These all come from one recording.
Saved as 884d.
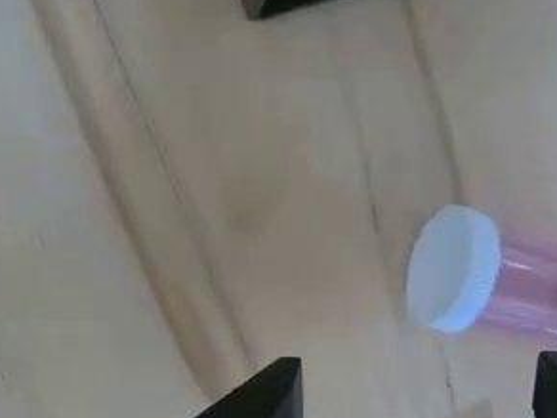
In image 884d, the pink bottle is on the right.
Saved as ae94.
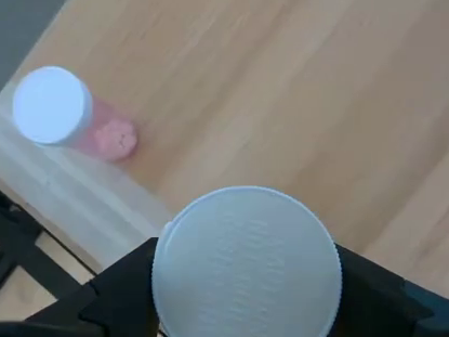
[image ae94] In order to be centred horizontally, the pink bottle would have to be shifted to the right.
